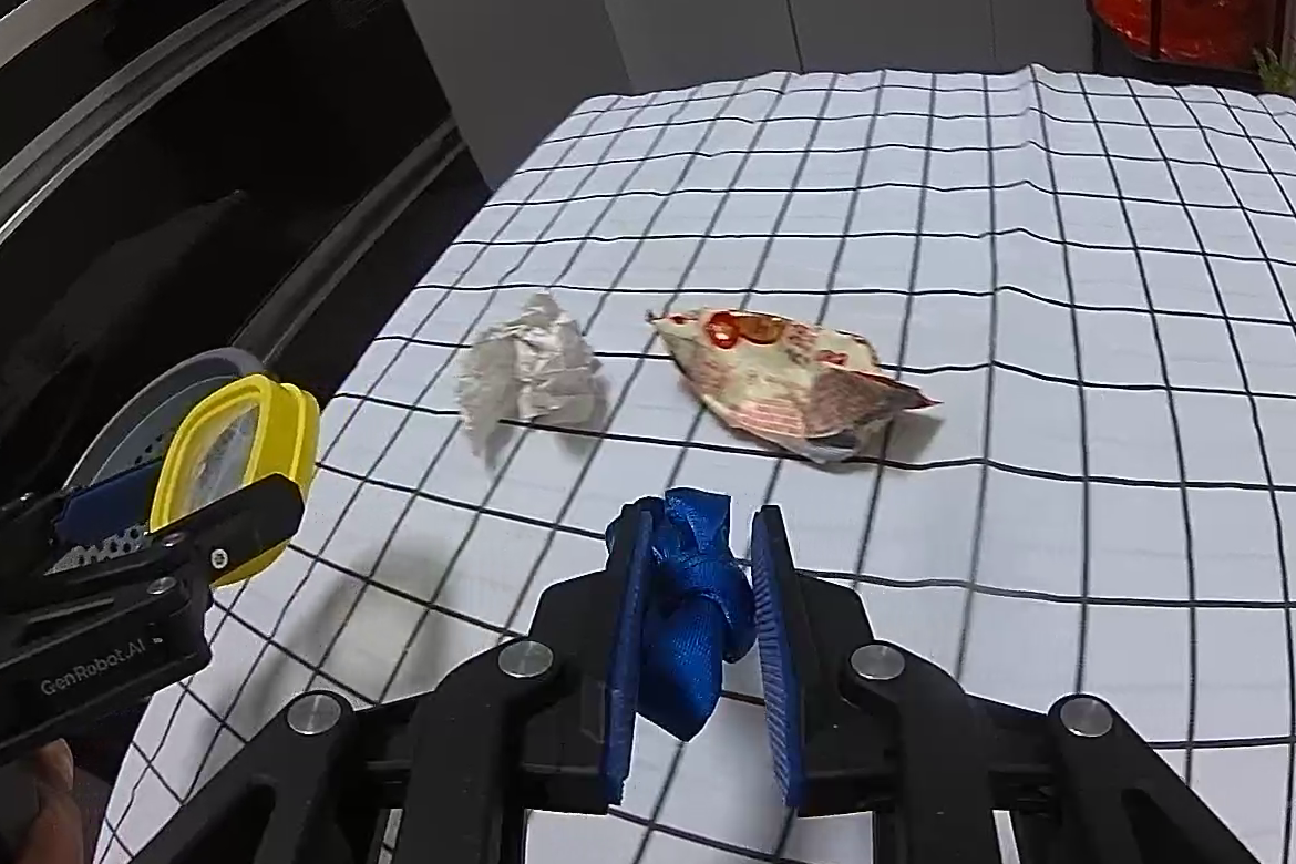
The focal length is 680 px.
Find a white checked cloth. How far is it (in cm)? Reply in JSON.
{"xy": [1244, 471], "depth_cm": 18.9}
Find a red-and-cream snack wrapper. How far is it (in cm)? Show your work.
Pixel: (813, 391)
Opposite edges: (771, 442), (802, 322)
Size in pixels = sqrt((802 - 771)**2 + (442 - 322)**2) = 124 px
Physical size ~ 4.7 cm
Depth = focal length * physical size / size in pixels = 680 * 4.7 / 124 = 25.8 cm
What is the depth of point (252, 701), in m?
0.223
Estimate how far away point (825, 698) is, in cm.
7.4
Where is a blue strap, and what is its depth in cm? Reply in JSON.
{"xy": [696, 600], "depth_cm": 11.5}
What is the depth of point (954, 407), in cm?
24.6
